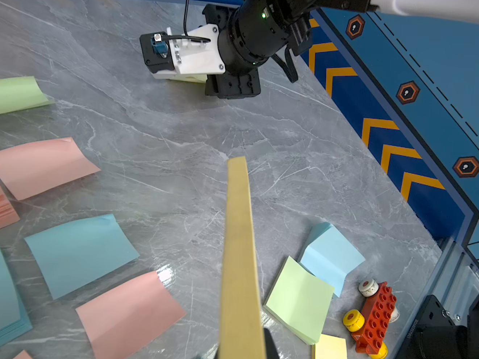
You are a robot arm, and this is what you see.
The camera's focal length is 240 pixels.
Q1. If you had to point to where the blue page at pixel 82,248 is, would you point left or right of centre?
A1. Left

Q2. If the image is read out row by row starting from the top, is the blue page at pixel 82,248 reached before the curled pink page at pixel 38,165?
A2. No

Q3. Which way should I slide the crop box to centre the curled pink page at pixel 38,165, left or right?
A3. Left

